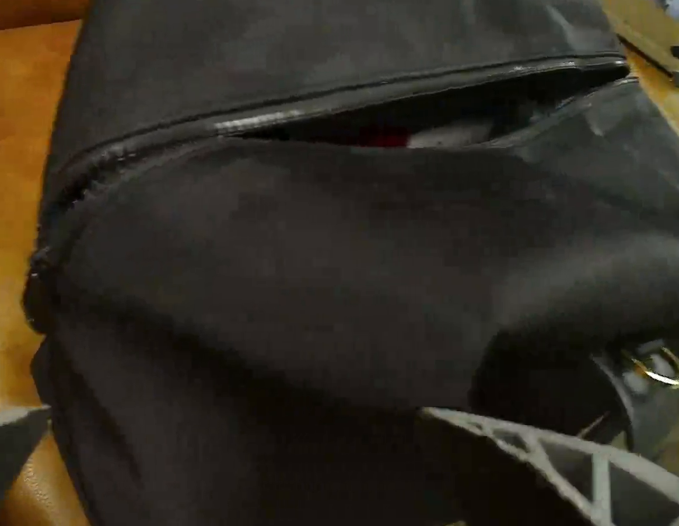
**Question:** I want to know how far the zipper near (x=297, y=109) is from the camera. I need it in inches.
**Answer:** about 5.9 inches

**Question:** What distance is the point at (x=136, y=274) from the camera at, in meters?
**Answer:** about 0.127 meters

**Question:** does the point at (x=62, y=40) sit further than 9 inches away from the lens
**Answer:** yes

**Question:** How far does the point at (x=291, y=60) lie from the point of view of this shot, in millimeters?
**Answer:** about 157 millimeters

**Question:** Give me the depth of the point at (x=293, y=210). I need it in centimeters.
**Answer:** about 14.1 centimeters

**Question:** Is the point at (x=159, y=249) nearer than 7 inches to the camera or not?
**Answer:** yes

